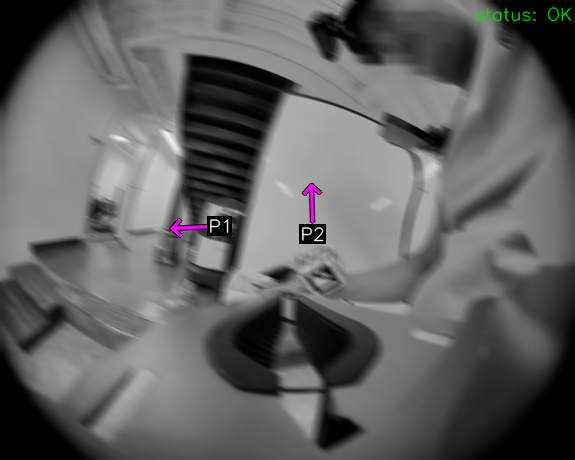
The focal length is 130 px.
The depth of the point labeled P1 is 2015 mm.
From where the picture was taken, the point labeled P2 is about 437 mm away.
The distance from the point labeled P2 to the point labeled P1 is 2675 mm.
